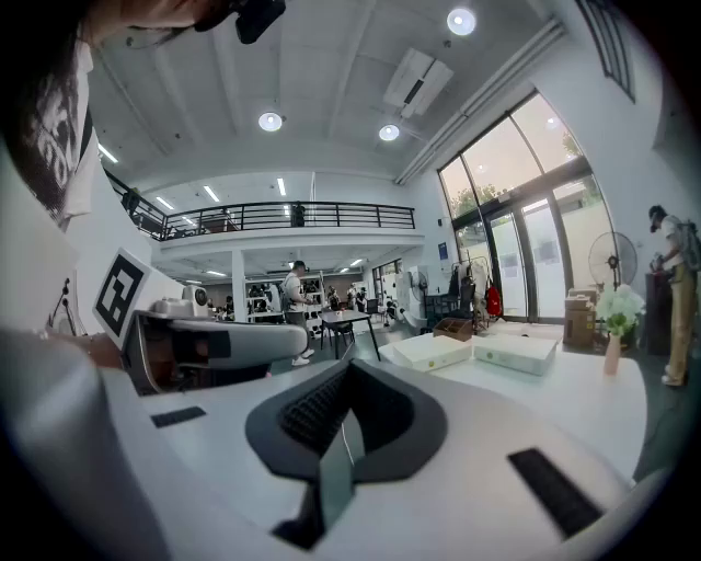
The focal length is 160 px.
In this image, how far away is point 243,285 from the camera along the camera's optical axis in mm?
3571

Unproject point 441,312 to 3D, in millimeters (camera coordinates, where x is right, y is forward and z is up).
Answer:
(2514, 4116, -1020)

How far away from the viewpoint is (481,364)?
0.546 meters

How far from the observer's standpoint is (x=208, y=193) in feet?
15.928

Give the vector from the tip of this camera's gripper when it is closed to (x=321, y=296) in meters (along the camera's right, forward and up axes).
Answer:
(-0.713, 3.978, -0.470)

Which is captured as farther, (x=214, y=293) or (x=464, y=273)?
(x=214, y=293)

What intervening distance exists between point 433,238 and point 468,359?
4634 mm

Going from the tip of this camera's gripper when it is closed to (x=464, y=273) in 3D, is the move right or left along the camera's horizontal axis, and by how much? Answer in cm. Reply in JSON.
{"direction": "right", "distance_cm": 267.0}

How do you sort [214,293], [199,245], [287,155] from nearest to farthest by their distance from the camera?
[199,245], [287,155], [214,293]

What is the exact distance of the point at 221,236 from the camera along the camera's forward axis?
326.8 cm

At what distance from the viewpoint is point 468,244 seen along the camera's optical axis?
3.708m

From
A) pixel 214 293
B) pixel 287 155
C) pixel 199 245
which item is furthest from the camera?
pixel 214 293

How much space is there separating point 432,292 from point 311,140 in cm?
603.4

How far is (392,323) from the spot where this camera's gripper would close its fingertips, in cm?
547.2

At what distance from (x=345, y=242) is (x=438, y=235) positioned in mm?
2680

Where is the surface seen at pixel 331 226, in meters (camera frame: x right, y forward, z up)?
(-0.507, 4.330, 1.334)

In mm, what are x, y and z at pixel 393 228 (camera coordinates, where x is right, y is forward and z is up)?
(1280, 4648, 1384)

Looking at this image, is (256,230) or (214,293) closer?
(256,230)

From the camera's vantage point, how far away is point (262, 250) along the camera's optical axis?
3.985m

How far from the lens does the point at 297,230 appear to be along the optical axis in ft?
12.685

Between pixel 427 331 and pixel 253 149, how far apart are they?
19.931 feet

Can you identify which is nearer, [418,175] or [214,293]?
[418,175]

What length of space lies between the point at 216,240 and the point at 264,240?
3.887 ft

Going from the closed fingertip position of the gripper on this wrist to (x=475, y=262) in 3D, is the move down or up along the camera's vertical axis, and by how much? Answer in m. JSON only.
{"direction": "up", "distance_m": 0.357}

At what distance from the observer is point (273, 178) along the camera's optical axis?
16.490 feet

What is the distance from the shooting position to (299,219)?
4243 mm

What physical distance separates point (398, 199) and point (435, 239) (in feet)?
6.244
